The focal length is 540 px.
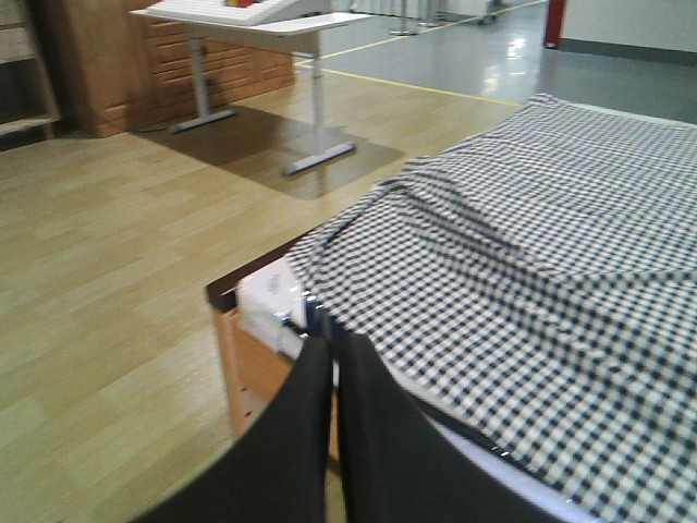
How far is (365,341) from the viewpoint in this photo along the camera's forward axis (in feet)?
0.41

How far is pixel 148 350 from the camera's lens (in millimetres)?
1556

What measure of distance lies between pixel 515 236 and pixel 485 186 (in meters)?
0.17

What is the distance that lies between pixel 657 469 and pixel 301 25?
237.4 centimetres

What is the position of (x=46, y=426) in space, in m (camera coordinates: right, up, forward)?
(-0.715, -0.458, 1.337)

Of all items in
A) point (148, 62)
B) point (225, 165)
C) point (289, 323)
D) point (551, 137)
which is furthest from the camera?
point (148, 62)

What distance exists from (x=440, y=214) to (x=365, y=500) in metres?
0.89

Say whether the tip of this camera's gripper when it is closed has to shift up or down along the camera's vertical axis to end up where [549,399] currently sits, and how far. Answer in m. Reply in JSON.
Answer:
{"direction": "down", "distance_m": 0.153}

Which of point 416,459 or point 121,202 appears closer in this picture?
point 416,459

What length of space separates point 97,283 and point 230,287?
1.18m

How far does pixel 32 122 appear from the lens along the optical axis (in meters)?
3.15

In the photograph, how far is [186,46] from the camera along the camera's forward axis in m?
3.40

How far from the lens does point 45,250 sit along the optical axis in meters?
2.10

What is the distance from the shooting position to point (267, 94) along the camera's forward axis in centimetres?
393.9

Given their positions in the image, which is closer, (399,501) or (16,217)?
(399,501)

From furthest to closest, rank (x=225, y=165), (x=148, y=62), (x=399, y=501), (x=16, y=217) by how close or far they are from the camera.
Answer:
(x=148, y=62)
(x=225, y=165)
(x=16, y=217)
(x=399, y=501)

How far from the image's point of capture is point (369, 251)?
0.90 meters

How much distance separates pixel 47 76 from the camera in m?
3.12

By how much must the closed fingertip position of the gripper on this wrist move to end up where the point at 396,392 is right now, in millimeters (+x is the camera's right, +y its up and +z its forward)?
(10, 3, -24)

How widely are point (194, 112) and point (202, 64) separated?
38.2 centimetres

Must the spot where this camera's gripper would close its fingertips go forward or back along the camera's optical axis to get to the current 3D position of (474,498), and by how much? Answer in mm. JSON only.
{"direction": "back", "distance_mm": 58}

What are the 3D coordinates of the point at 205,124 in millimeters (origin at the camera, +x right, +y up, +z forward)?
(-829, 726, 3393)

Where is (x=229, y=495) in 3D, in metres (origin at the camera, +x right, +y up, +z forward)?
(-0.013, -0.030, 0.063)

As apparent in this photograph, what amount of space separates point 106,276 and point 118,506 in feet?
3.16

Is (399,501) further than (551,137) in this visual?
No

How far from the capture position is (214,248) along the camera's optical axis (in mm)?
2039

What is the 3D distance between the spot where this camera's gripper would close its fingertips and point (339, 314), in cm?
66.5
